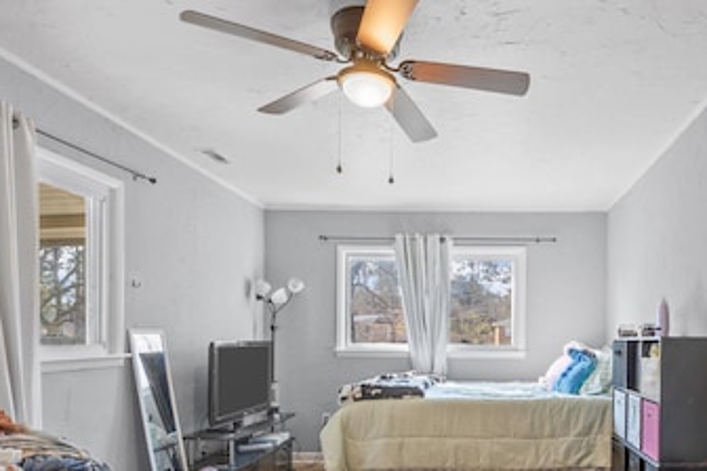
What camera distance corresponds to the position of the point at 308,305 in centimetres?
546

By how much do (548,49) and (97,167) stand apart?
93.9 inches

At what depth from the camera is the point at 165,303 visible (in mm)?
3922

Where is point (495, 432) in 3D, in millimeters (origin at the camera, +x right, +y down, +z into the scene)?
(900, 1251, 3381)

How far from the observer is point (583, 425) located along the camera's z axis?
3.28 m

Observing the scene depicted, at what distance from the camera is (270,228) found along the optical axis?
5618mm

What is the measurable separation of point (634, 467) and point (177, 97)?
117 inches

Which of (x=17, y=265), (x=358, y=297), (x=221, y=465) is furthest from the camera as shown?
(x=358, y=297)

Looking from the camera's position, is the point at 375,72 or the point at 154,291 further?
the point at 154,291

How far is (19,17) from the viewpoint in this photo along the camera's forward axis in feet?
8.22

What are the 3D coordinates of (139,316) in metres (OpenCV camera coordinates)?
(-1.20, 0.50, 3.65)

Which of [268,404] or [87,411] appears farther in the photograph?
[268,404]

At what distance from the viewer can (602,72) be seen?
7.80ft

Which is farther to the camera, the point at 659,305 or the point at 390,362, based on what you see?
the point at 390,362

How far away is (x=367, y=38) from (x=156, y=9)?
0.82 metres

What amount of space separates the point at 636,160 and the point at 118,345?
3275 millimetres

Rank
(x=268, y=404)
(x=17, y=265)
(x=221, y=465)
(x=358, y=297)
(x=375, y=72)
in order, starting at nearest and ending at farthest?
(x=375, y=72)
(x=17, y=265)
(x=221, y=465)
(x=268, y=404)
(x=358, y=297)

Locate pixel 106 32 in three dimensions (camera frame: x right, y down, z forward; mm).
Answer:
(-883, -739, 2540)

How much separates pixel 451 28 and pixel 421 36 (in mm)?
132

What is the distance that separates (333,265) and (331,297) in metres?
0.29

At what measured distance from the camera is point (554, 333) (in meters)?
4.88

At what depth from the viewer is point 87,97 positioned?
327 cm

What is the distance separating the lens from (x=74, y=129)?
10.6ft
